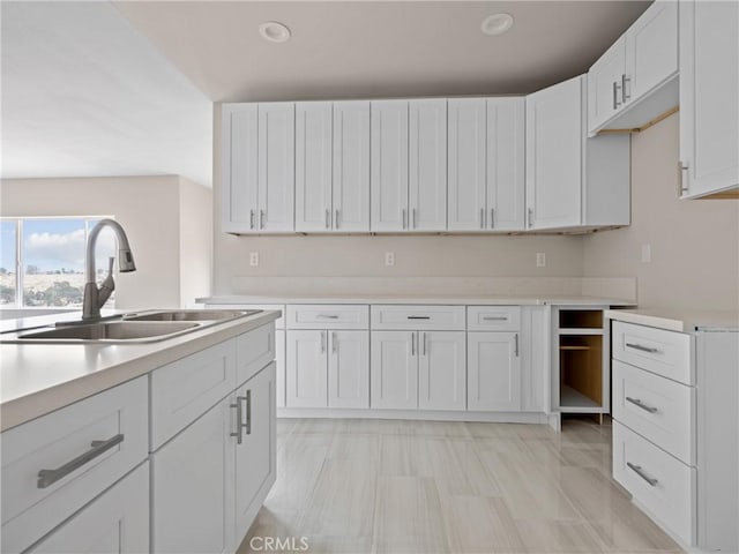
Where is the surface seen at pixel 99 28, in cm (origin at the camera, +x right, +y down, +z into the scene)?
(-165, -153, 256)

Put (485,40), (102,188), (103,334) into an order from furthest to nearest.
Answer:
(102,188)
(485,40)
(103,334)

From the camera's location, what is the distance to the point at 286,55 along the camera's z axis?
2.87m

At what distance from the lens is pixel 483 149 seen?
10.4 ft

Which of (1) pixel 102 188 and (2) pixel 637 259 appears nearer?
(2) pixel 637 259

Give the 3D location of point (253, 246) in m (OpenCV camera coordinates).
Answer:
(-1.00, -0.26, 3.61)

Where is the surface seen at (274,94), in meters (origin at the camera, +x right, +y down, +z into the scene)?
(-0.78, -1.51, 3.44)

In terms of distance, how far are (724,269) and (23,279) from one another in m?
8.54

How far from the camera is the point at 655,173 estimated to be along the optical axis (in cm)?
256

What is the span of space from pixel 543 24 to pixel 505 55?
37cm

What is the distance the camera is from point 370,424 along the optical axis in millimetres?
2943

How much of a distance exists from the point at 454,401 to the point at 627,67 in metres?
2.27

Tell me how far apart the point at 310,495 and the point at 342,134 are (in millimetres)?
2485

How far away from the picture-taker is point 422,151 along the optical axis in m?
3.20

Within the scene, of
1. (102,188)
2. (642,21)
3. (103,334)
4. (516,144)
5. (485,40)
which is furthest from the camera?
(102,188)

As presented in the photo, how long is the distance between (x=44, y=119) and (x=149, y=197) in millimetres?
2482

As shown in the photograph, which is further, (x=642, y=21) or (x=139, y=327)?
(x=642, y=21)

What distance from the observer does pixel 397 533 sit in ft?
5.54

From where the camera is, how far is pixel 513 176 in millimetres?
3156

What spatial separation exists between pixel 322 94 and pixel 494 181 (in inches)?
62.3

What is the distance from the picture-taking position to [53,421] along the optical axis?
63cm

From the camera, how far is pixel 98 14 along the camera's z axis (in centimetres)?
242

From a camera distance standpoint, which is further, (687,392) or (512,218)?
(512,218)
